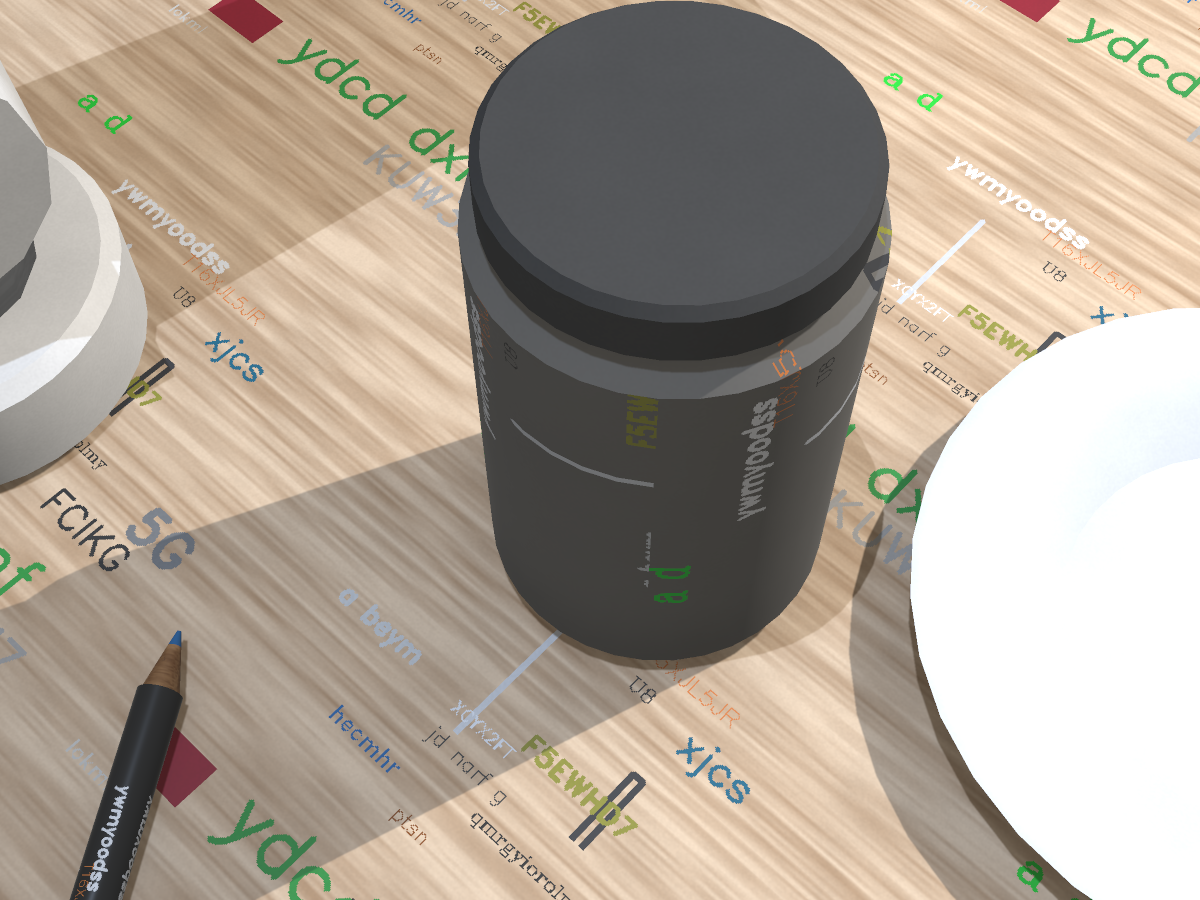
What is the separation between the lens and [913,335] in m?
0.427

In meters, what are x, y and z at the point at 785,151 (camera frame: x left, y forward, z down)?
(-0.032, 0.281, -0.051)

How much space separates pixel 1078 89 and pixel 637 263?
0.253 m

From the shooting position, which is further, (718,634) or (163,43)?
(163,43)

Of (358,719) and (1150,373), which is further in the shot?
(1150,373)

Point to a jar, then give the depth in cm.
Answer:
[669,316], 26.5 cm

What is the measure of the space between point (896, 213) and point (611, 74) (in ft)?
0.579

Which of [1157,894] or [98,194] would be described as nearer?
[1157,894]

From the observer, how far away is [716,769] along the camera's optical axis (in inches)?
14.43

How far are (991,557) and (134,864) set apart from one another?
0.205 meters

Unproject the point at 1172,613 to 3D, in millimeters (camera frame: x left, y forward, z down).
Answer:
(-134, 382, 38)

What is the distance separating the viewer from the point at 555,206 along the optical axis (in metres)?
0.275

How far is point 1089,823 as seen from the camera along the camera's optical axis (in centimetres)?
34.7

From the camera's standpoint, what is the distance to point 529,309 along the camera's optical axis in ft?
0.919

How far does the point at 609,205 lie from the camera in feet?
0.903

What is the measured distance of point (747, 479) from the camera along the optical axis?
12.12 inches

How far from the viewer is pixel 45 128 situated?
464 mm

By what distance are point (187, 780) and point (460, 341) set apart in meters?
0.131
